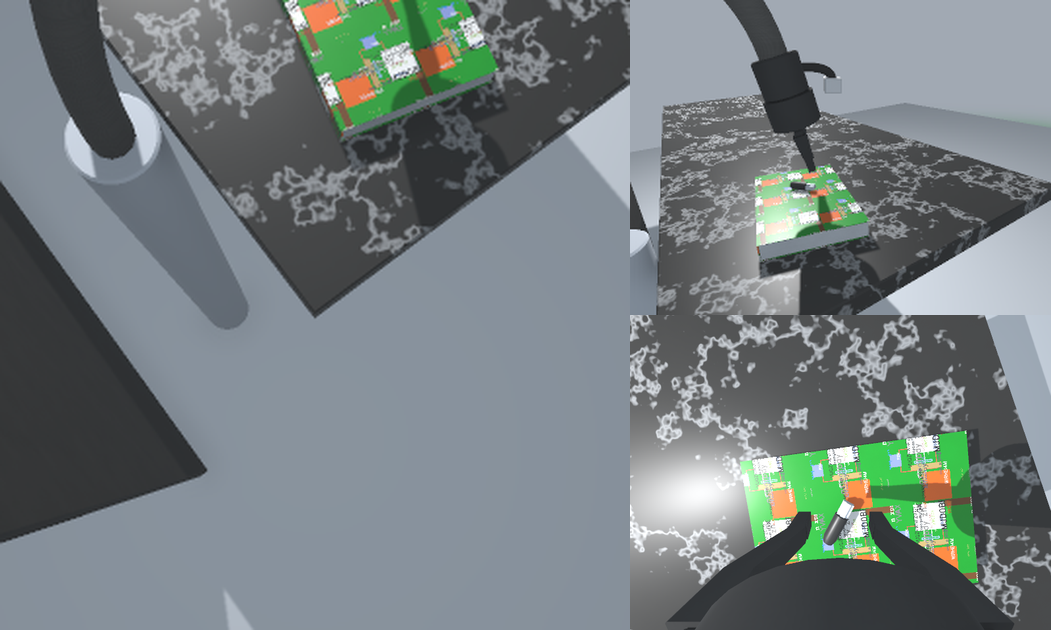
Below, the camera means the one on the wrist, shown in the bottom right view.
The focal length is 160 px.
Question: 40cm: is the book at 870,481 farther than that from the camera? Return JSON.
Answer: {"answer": false}

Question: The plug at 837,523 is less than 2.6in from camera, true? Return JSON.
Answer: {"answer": false}

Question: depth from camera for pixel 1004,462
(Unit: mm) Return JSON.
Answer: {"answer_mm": 185}

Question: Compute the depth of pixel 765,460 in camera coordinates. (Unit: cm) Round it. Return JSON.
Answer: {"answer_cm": 17}

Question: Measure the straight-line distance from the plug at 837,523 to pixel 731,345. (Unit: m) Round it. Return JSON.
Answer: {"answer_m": 0.24}

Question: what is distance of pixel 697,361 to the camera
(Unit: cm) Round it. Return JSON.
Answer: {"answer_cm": 19}

